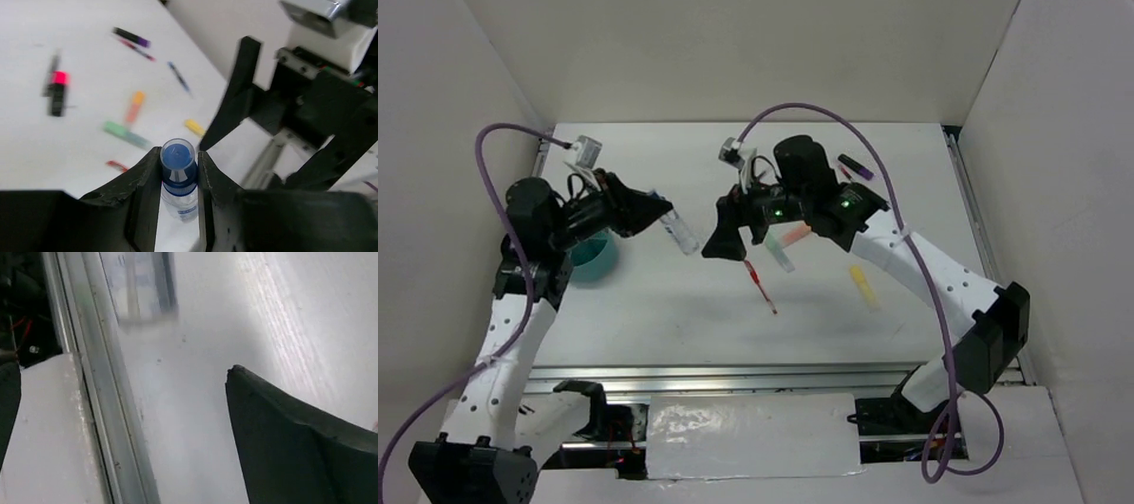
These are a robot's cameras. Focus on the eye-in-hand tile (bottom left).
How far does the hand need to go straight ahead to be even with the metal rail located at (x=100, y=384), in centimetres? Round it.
around 17cm
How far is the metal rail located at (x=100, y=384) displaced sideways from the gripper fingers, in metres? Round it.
0.04m to the left
